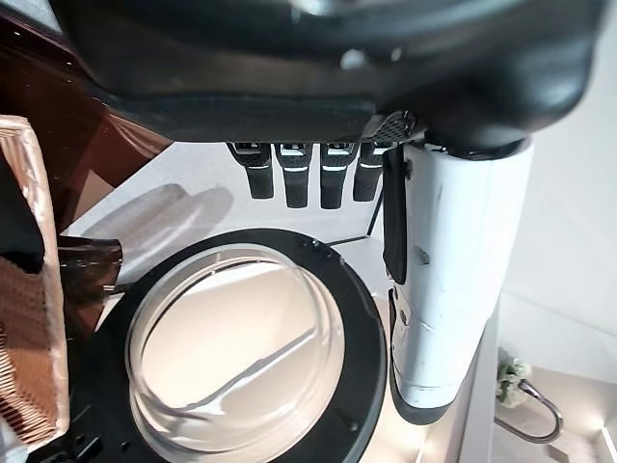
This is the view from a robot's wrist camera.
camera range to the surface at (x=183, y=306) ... 49.8 centimetres.
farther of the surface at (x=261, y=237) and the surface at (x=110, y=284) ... The surface at (x=261, y=237).
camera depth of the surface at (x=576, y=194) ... 115.1 centimetres.
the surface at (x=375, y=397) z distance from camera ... 35.4 centimetres.
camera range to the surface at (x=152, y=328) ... 43.5 centimetres.
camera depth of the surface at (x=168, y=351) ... 43.3 centimetres.
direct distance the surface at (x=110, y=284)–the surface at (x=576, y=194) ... 144.7 centimetres.
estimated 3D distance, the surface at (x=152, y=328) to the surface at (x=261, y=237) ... 22.1 centimetres.
